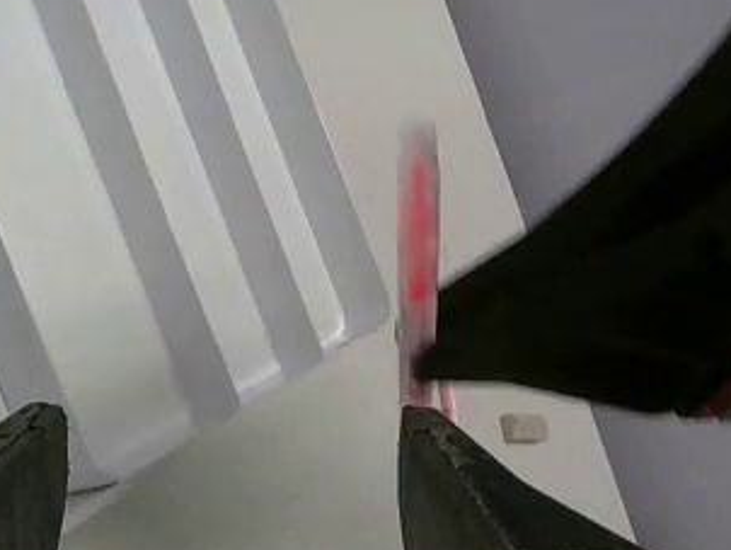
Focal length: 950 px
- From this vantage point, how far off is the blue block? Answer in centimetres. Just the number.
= blue block not visible
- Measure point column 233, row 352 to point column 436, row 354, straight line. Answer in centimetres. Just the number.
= 27
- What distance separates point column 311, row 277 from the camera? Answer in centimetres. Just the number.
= 59
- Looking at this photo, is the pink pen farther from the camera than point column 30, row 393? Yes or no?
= no
